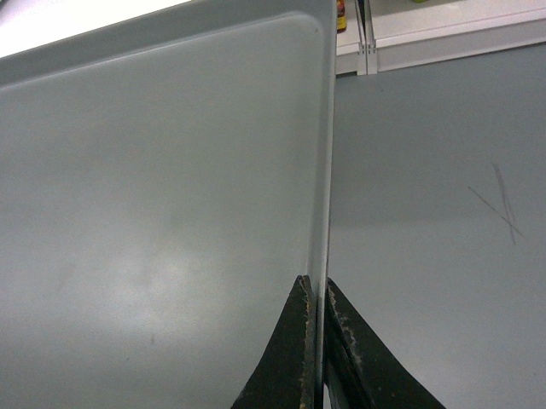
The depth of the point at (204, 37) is 0.191 meters.
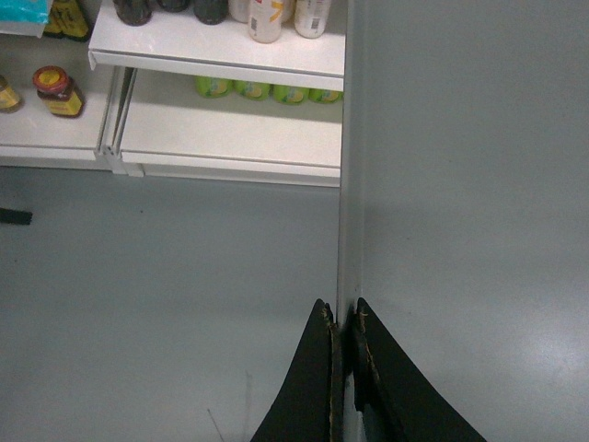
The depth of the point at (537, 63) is 0.133 meters.
